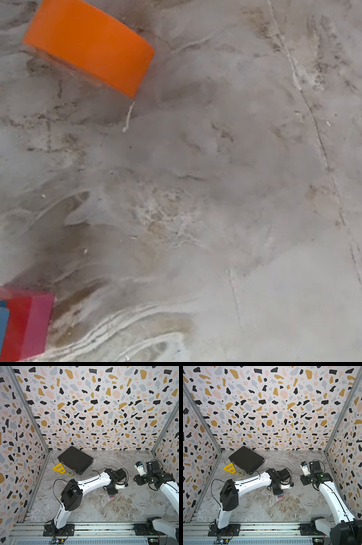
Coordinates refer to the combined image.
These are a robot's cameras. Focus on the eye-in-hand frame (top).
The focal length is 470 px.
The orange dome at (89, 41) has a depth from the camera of 11.4 inches.
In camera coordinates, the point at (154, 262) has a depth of 11.6 inches.
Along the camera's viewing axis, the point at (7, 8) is 13.8 inches out.
